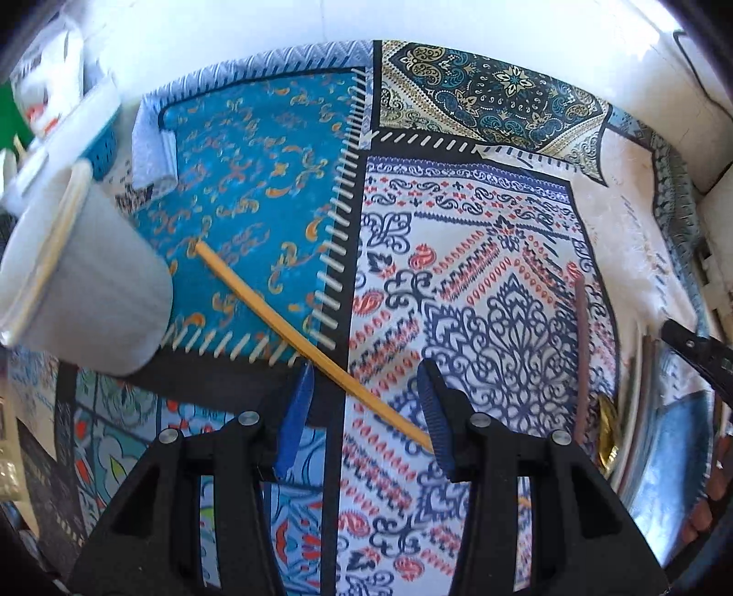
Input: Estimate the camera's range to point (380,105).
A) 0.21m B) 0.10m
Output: A
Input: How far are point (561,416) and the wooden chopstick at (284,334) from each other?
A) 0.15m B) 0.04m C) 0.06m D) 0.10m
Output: A
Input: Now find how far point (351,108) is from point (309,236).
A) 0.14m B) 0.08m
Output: A
